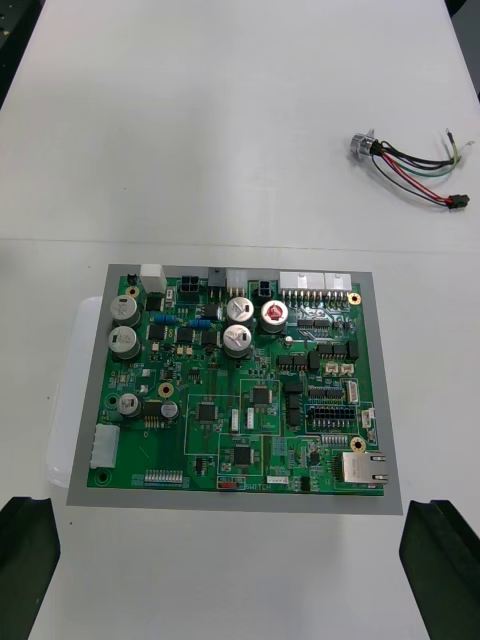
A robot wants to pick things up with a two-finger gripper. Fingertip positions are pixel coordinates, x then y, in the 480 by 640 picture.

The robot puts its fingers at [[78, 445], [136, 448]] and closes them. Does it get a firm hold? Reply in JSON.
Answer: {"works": true}

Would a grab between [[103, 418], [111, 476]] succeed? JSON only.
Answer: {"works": false, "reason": "slips"}

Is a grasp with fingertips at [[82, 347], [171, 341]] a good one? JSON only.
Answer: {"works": true}

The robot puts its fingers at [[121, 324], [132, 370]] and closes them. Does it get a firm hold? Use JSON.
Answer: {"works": false, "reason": "blocked"}

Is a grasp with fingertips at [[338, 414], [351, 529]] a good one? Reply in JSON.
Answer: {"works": true}

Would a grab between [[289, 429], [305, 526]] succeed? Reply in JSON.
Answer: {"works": false, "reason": "misses"}

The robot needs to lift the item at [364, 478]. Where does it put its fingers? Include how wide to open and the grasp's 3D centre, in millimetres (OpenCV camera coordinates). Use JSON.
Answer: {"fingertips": [[356, 435], [363, 508]], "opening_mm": 41, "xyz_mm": [74, 88, 229]}

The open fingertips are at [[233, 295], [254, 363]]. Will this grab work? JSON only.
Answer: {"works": true}

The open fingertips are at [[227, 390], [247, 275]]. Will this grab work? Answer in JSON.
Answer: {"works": true}

